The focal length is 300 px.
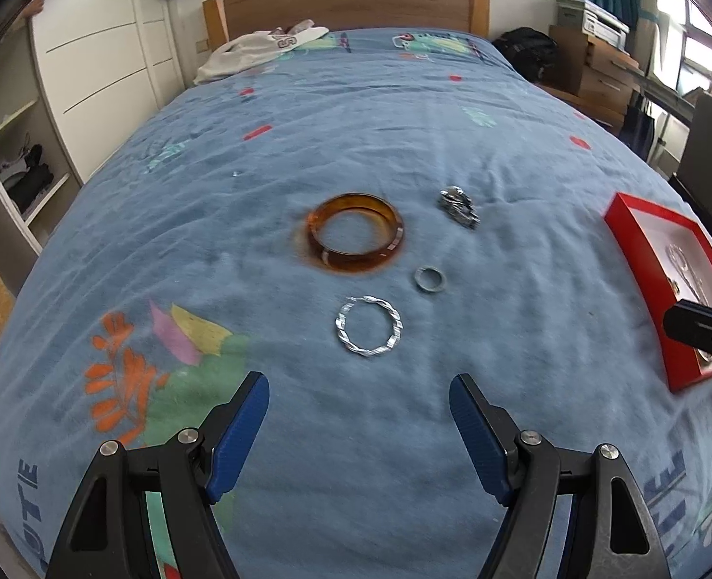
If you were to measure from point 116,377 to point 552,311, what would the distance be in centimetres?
33.0

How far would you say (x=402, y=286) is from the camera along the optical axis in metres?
0.200

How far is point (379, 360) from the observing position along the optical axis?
0.560ft

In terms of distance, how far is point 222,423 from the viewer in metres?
0.077

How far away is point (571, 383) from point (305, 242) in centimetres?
21.6

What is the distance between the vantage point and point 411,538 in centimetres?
10.7

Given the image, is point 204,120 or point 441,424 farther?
point 204,120

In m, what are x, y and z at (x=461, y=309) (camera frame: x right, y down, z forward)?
(0.069, 0.013, 0.186)

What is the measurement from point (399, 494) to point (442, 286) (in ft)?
0.442

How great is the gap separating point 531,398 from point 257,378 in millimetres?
149

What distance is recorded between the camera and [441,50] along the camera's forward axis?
2.910 feet

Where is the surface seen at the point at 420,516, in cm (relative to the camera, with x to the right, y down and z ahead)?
(3.3, 11.4, 11.5)

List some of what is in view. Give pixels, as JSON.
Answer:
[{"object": "twisted silver hoop", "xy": [369, 327]}, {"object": "amber bangle", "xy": [355, 233]}, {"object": "small grey ring", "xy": [428, 280]}]

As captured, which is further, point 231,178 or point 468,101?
point 468,101

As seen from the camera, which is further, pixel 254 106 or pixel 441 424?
pixel 254 106

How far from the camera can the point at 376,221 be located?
9.32 inches

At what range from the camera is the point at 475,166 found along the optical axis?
0.934ft

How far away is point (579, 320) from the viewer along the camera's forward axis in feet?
0.551
